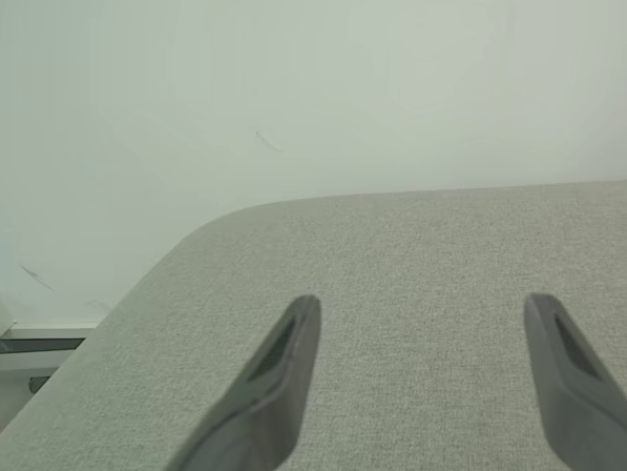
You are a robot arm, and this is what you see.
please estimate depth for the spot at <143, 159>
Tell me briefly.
The depth is 771 mm.
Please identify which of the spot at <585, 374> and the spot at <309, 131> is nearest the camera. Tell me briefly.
That's the spot at <585, 374>.
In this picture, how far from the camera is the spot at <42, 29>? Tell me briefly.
I'd estimate 727 mm.
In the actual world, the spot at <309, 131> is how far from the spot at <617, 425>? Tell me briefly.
Around 639 mm.
